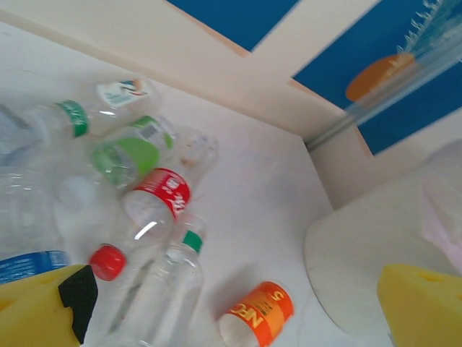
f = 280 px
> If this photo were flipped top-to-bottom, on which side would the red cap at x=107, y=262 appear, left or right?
Left.
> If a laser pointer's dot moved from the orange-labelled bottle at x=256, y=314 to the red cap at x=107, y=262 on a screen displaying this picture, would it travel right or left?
Left.
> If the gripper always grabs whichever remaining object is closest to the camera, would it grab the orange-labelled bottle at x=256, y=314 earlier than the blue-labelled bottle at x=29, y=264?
No.
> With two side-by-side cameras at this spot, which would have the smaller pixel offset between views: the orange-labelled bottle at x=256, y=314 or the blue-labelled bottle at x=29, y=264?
The orange-labelled bottle.
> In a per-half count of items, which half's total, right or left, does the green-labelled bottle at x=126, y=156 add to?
Left.
